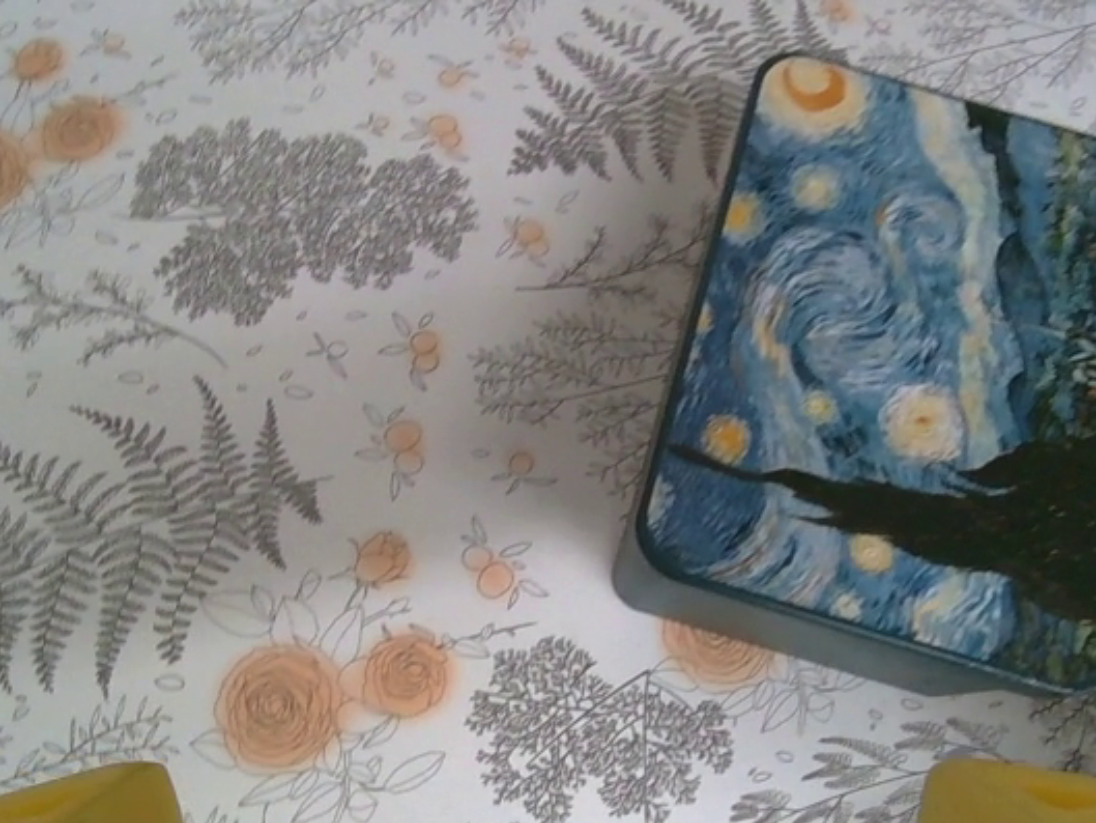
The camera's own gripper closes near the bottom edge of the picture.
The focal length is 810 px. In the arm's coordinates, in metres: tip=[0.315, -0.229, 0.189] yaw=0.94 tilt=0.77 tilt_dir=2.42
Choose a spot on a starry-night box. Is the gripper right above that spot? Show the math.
Starry-night box: at (920, 353)
Spot straight below the gripper: (532, 774)
Gap right in the image ~ 0.104 m
Gap up in the image ~ 0.110 m
Image right, in the arm's axes = (cos(yaw), sin(yaw)) = (cos(0.94), sin(0.94)) = (0.590, 0.808)
Image up, in the arm's axes = (-sin(yaw), cos(yaw)) = (-0.808, 0.590)
Move = gap right * image right + gap up * image up = 0.104 * (0.590, 0.808) + 0.110 * (-0.808, 0.590) = (-0.028, 0.149) m
New position = tip + move = (0.315, -0.229) + (-0.028, 0.149) = (0.287, -0.080) m
Distance to move = sqrt((-0.028)**2 + 0.149**2) = 0.152 m
Lined up (within 0.02 m)? 0.152 >= 0.02, so no
